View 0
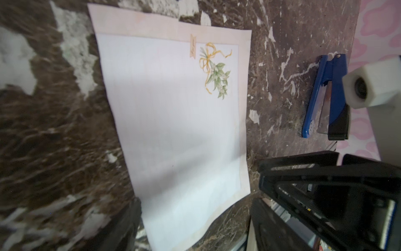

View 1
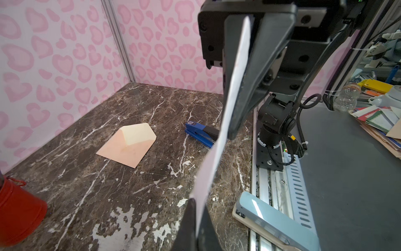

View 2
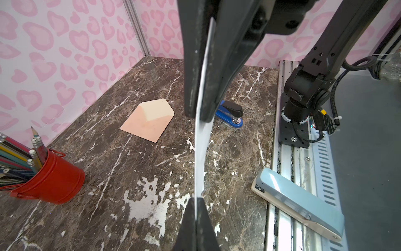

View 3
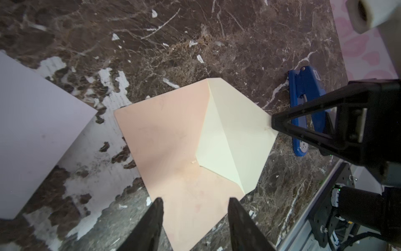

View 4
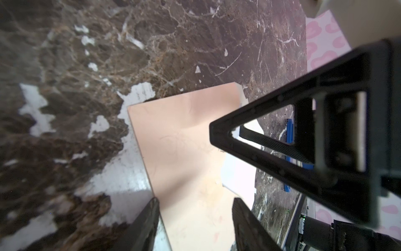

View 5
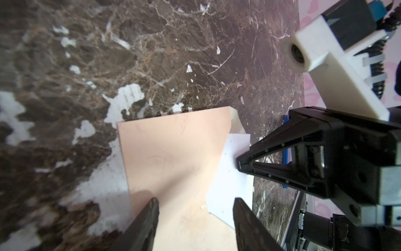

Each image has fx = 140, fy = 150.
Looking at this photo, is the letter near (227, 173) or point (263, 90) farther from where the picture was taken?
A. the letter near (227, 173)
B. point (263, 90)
B.
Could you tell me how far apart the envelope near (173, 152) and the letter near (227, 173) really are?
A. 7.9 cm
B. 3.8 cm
A.
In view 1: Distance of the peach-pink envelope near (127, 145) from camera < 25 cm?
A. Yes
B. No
B.
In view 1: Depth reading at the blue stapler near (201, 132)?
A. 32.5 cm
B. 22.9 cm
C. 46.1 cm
C.
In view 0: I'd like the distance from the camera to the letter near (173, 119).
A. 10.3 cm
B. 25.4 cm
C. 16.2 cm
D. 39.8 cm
A.
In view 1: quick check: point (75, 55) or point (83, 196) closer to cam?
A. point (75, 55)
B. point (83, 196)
B.
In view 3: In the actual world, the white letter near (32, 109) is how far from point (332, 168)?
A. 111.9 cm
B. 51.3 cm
B.
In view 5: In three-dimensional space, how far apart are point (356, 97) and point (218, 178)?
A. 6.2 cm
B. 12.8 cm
B.
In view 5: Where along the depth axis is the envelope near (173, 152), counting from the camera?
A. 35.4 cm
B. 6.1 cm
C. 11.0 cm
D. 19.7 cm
C.
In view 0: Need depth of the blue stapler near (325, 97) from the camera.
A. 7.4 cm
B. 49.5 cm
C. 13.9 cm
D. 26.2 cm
D.
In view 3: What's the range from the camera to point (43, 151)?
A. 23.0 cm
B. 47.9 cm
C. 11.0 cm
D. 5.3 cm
C.
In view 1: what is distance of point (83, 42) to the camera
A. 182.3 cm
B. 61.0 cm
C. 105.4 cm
B.
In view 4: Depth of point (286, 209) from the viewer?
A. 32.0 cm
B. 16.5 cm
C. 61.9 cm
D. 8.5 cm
A.
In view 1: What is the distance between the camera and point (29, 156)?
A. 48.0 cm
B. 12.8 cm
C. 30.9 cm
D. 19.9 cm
A.
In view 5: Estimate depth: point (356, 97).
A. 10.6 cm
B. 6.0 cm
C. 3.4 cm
A.
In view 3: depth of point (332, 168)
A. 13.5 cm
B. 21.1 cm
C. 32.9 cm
C.
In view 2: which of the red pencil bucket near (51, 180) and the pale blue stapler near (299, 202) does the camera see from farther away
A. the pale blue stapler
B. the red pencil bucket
B.
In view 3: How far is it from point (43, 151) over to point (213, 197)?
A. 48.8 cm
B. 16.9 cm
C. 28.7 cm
B.
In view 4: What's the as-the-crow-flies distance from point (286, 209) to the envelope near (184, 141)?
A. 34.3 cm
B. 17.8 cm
A.
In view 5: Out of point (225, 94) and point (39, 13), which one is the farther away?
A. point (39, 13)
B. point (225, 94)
B.
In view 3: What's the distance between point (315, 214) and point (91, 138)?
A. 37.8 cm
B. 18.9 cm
A.
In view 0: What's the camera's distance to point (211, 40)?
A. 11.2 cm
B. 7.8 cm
A.
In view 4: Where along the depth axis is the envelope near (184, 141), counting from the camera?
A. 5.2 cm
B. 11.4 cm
B.
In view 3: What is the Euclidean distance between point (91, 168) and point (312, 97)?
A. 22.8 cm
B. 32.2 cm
B.
